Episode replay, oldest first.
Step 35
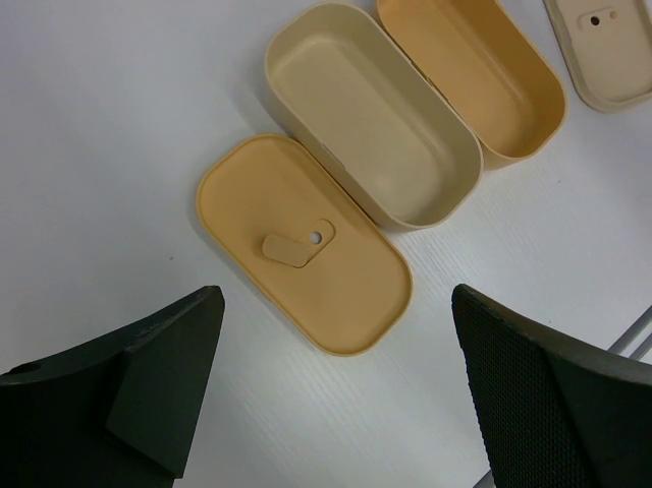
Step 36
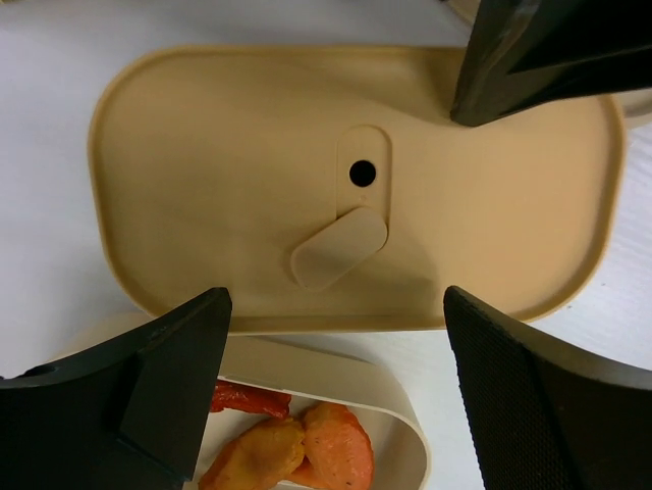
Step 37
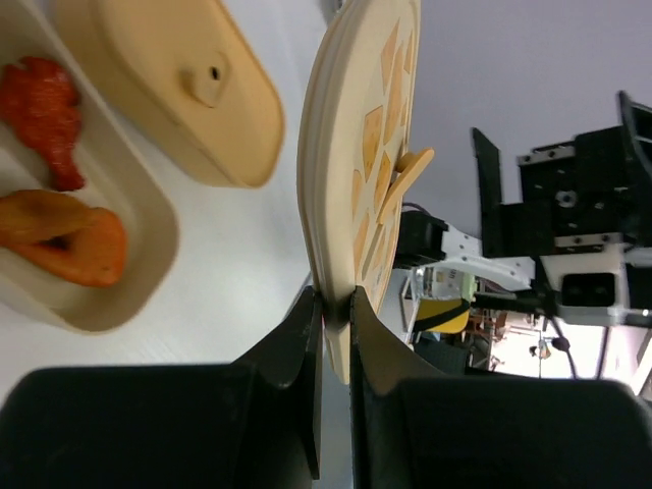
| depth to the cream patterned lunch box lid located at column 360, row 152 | 0.105 m |
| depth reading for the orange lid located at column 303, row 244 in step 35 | 0.314 m |
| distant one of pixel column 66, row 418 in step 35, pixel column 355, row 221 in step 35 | pixel column 355, row 221 in step 35 |
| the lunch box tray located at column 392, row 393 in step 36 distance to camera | 0.194 m |
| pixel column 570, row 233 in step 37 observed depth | 0.344 m |
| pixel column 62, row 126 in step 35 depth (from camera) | 0.287 m |
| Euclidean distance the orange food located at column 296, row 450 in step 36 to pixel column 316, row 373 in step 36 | 0.045 m |
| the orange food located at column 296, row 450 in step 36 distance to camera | 0.201 m |
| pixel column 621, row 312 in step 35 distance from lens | 0.382 m |
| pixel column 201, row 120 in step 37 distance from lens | 0.281 m |
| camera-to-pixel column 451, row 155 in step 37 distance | 0.864 m |
